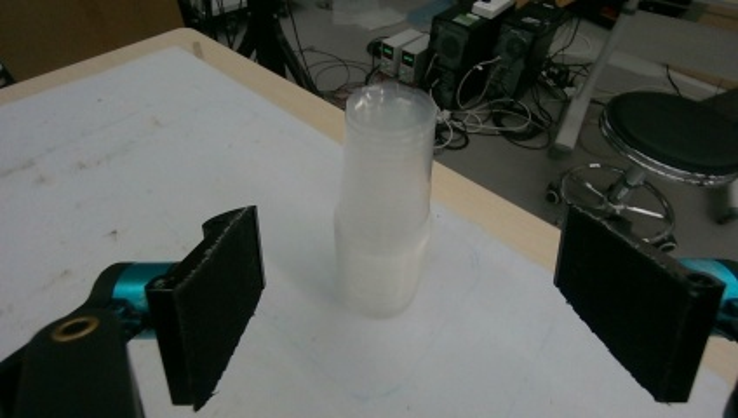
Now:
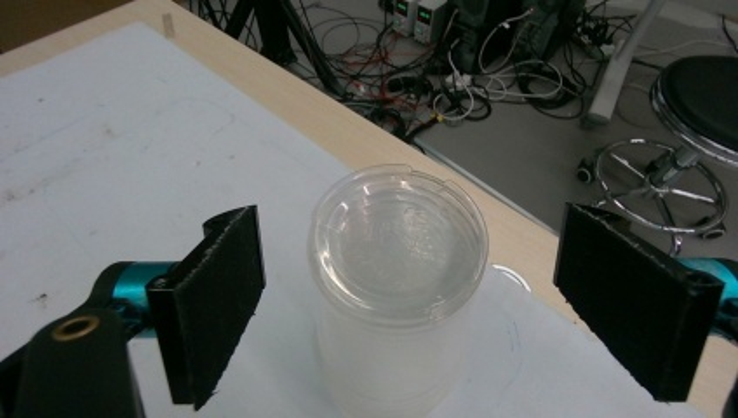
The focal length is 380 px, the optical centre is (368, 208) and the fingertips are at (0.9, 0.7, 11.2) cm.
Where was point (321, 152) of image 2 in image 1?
[327, 139]
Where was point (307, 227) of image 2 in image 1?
[319, 193]
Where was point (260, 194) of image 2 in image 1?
[281, 167]
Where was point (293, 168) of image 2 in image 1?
[306, 150]
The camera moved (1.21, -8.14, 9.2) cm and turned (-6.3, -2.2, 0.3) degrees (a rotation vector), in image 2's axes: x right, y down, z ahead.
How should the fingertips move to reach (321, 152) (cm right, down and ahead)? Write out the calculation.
In image 1: (327, 139)
Lens distortion: small
With the camera's turn undone = (327, 139) rotated by (6.3, 2.2, -0.3) degrees = (340, 95)
Disparity in y = 95 - 152 = -57 px
Pixels from centre = 95 - 208 = -113 px
Depth = (focal length * move down - pixels from centre * move ahead) / disparity = (380 * (-8.14) - (-113) * 9.2) / (-57) = (-3093.2 - (-1039.6)) / (-57) = -2053.6 / (-57) = 36.0 cm
Right of the camera = (x - centre x) * depth / focal length = (321 - 368) * 36.0 / 380 = -4.5 cm
Down from the camera = (y - centre y) * depth / focal length = (152 - 208) * 36.0 / 380 = -5.3 cm
From the fingertips = (right, down, depth) - fingertips = (-4.5, -5.3, 36.0) - (0.9, 0.7, 11.2) = (-5.4, -6.0, 24.8) cm
Between the fingers? no
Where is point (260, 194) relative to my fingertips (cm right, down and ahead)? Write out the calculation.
In image 1: (281, 167)
Lens distortion: small
With the camera's turn undone = (281, 167) rotated by (6.3, 2.2, -0.3) degrees = (294, 125)
Disparity in y = 125 - 194 = -69 px
Pixels from centre = 125 - 208 = -83 px
Depth = (focal length * move down - pixels from centre * move ahead) / disparity = (380 * (-8.14) - (-83) * 9.2) / (-69) = (-3093.2 - (-763.6)) / (-69) = -2329.6 / (-69) = 33.8 cm
Right of the camera = (x - centre x) * depth / focal length = (260 - 368) * 33.8 / 380 = -9.6 cm
Down from the camera = (y - centre y) * depth / focal length = (194 - 208) * 33.8 / 380 = -1.2 cm
From the fingertips = (right, down, depth) - fingertips = (-9.6, -1.2, 33.8) - (0.9, 0.7, 11.2) = (-10.5, -1.9, 22.6) cm
Between the fingers? no
